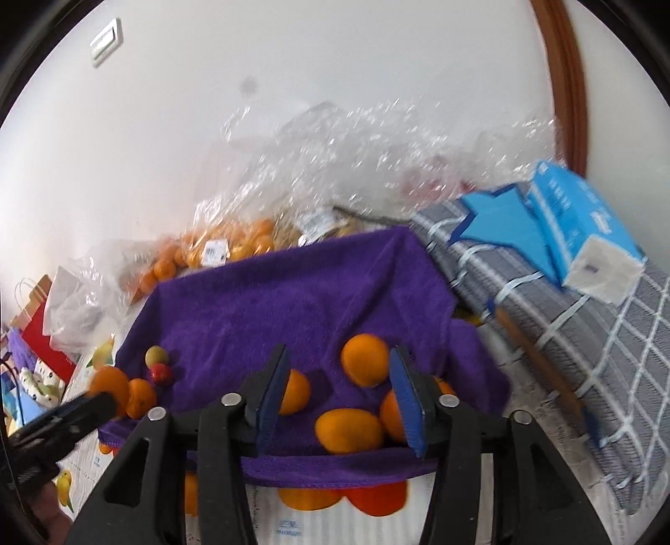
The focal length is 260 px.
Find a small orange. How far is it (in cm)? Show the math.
Position in the image: (364, 356)
Opposite edges: (364, 333), (364, 386)
Size in the image = 386 - 333 = 53 px
True size ~ 3.5 cm
Depth = focal length * true size / size in the image = 260 * 3.5 / 53 = 17.2 cm
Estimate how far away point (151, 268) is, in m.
0.344
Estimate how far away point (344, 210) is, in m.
0.306
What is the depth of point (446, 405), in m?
0.072
